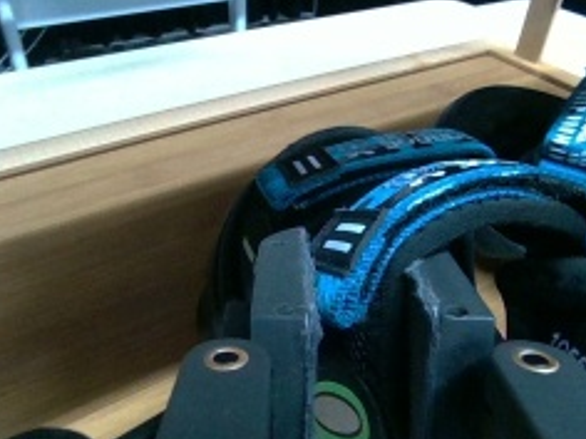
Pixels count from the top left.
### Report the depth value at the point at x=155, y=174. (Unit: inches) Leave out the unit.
10.2

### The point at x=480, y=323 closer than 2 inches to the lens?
No

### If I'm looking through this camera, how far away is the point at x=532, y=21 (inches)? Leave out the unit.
14.8

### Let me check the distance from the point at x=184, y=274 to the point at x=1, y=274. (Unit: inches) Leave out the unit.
2.7

